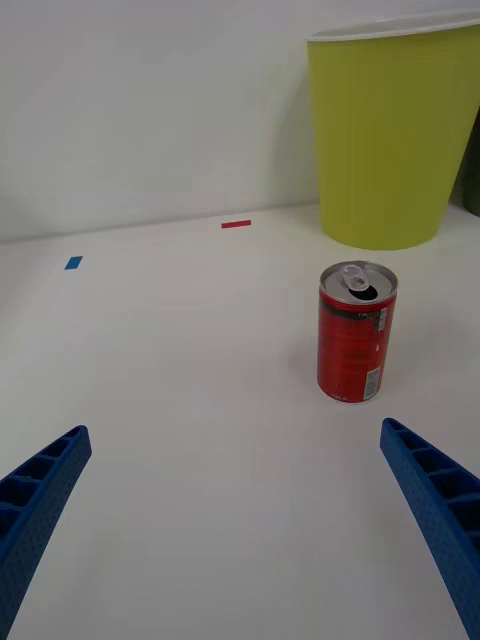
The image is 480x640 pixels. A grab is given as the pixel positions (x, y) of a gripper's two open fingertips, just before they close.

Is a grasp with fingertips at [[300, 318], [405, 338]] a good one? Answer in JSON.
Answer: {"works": true}

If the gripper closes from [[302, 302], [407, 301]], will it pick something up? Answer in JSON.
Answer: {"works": true}

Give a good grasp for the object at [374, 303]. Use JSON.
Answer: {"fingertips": [[304, 310], [409, 318]]}

